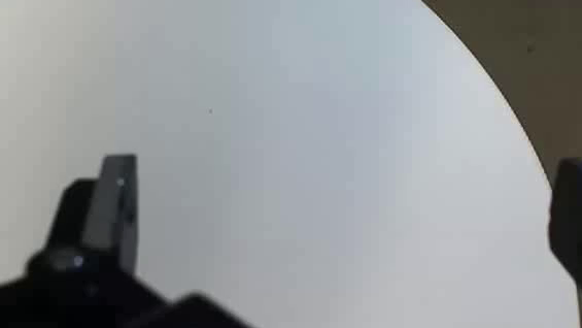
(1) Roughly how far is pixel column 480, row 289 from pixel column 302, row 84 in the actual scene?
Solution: around 0.237 m
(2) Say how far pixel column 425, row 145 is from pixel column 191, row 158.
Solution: around 0.196 m
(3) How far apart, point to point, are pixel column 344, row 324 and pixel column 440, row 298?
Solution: around 0.085 m
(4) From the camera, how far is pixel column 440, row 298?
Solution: around 0.678 m
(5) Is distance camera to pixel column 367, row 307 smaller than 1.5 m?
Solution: yes
